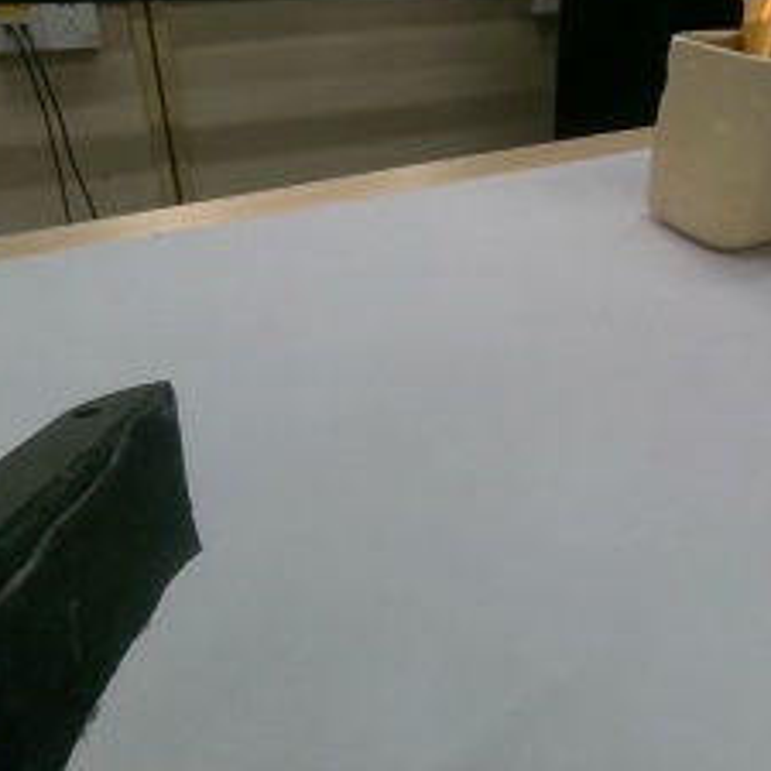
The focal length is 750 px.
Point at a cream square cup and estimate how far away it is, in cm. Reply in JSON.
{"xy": [752, 111], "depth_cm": 38.4}
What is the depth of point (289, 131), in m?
1.567
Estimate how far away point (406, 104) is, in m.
1.682
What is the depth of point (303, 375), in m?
0.311
